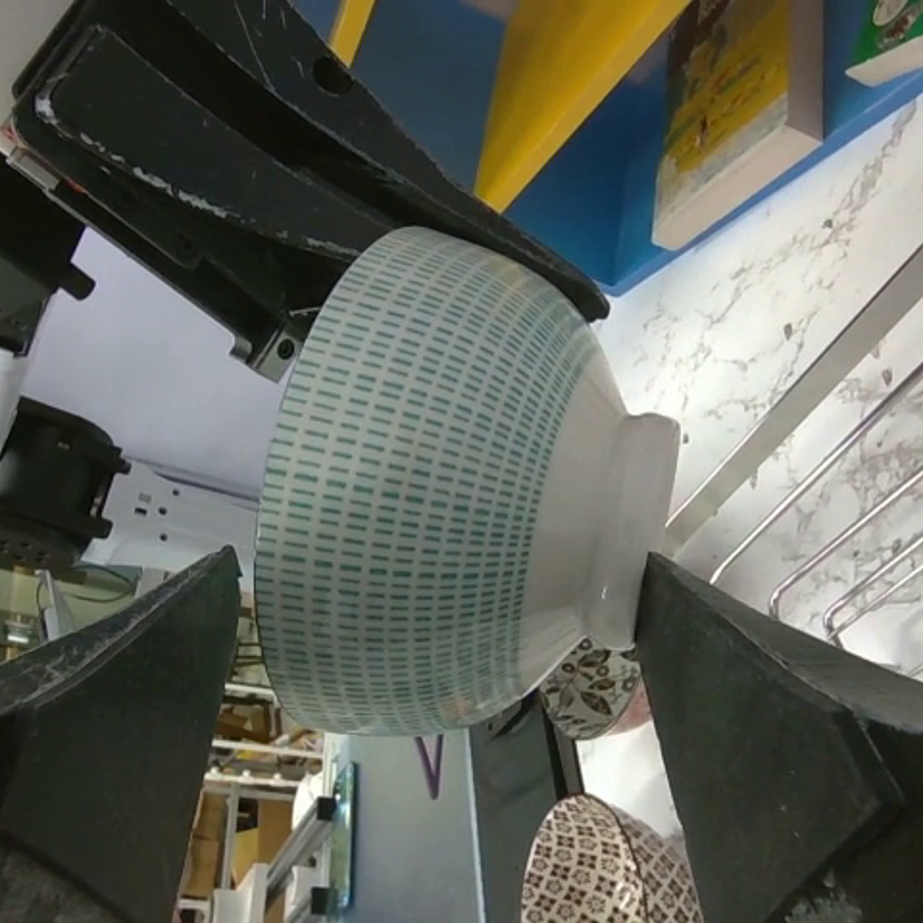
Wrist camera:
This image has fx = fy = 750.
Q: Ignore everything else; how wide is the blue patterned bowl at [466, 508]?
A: About 6.8 cm across.
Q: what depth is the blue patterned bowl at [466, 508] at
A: The camera is 12.3 cm from the blue patterned bowl at [466, 508].
